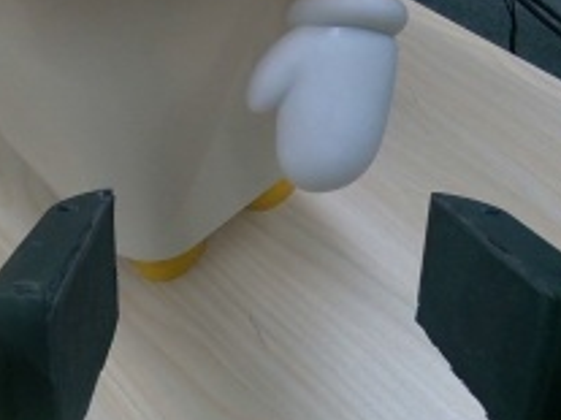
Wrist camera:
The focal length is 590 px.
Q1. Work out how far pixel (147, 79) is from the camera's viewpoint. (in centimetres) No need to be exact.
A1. 18 cm from the camera.

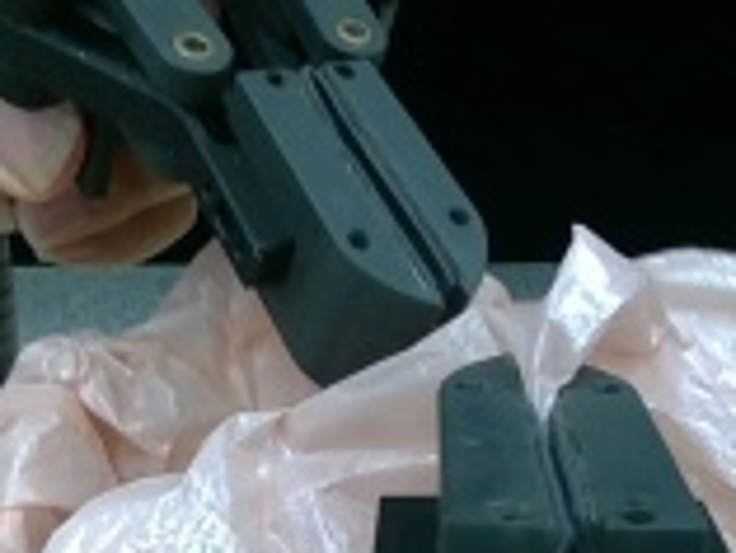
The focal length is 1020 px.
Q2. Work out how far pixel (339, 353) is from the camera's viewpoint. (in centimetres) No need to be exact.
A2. 13 cm from the camera.

